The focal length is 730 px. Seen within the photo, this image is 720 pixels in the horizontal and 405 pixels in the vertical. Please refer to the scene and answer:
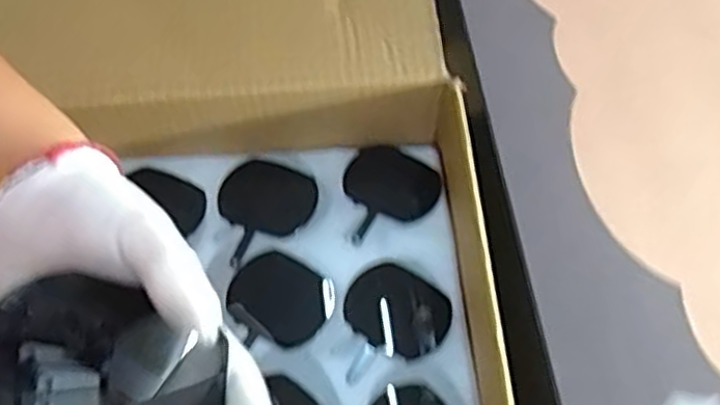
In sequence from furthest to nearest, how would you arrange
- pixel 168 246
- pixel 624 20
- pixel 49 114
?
pixel 624 20 > pixel 49 114 > pixel 168 246

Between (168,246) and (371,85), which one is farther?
(371,85)

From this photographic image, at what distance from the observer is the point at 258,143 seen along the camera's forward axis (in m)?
0.439

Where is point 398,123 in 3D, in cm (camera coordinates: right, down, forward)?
(2.3, -4.7, 43.0)

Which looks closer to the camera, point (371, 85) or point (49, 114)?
point (49, 114)

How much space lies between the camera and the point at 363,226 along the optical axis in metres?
0.422

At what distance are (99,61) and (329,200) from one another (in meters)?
0.152

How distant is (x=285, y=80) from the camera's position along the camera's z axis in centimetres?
39.5

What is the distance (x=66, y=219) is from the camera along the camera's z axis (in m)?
0.274

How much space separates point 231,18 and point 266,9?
0.81 inches

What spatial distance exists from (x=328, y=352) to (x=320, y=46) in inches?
6.64

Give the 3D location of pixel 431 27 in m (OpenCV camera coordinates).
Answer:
(0.041, -0.100, 0.415)

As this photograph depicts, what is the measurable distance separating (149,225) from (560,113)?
0.769ft

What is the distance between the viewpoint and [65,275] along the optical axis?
0.919 ft

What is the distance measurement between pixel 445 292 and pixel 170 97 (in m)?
0.185

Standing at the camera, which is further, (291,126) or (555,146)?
(291,126)

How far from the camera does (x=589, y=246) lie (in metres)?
0.361

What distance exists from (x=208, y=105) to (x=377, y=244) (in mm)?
122

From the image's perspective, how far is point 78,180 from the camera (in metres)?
0.289

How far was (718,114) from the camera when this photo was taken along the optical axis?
0.398 m

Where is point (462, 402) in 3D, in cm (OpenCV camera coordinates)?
(5.4, 10.5, 38.1)

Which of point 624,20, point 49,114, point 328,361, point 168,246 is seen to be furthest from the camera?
point 624,20

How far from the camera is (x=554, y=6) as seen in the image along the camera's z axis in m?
0.425
